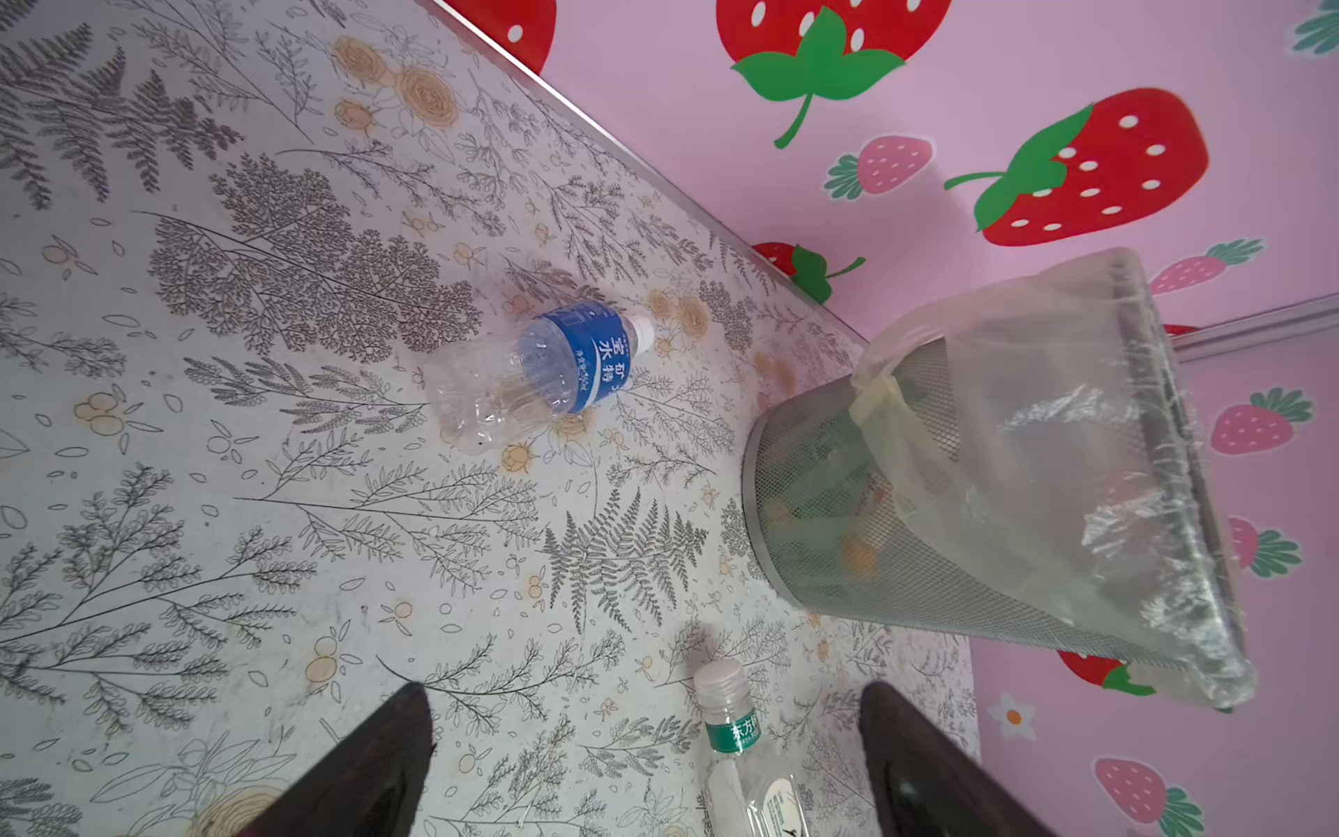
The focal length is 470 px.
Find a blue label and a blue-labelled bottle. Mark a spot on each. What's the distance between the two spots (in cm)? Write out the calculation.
Blue label: at (588, 321), depth ≈ 30.0 cm
Blue-labelled bottle: at (537, 370), depth ≈ 29.5 cm
Gap in the image plane ≈ 4.4 cm
Depth gap = 30.0 − 29.5 = 0.5 cm
Distance = √(gap in the image plane² + depth gap²) = √(4.4² + 0.5²) = 4.4 cm
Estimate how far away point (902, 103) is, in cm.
41.1
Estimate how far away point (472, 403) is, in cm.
30.5
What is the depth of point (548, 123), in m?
0.39
